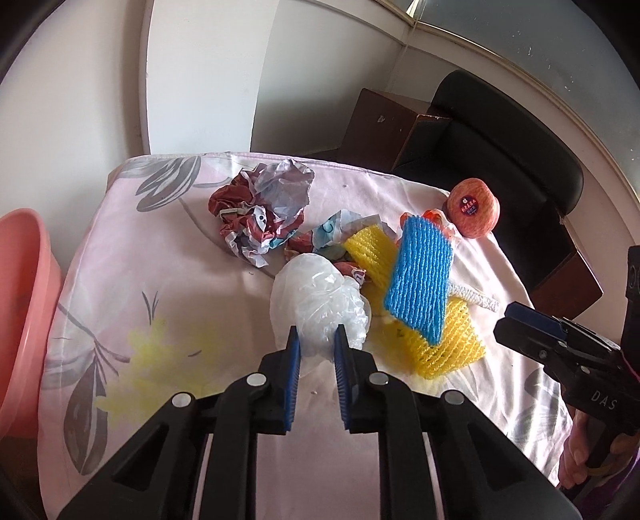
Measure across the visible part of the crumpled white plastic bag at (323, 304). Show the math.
True size ≈ 5.1 cm
Opposite edges: (272, 327), (359, 289)
Size in pixels = √((359 - 272)² + (327 - 289)²) = 95 px
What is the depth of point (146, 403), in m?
0.102
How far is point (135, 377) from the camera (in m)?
0.108
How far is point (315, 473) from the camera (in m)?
0.106
